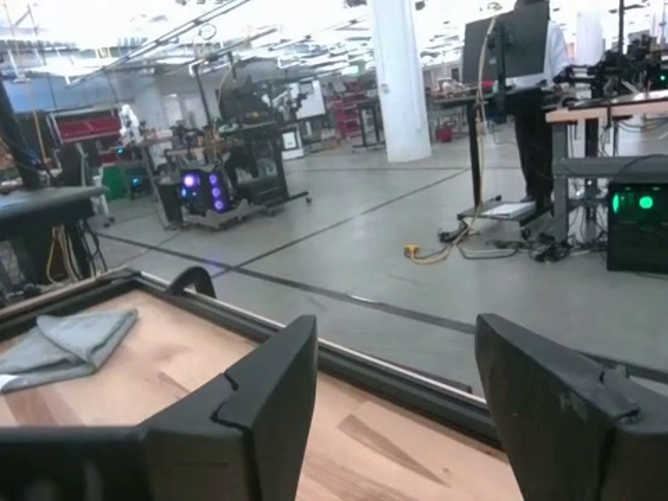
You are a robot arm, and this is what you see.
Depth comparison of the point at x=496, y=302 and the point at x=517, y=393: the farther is the point at x=496, y=302.
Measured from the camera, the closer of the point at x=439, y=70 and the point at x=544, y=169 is the point at x=544, y=169.
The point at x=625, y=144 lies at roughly 2.91 meters from the camera.
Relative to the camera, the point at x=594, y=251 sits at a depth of 2.72 meters.
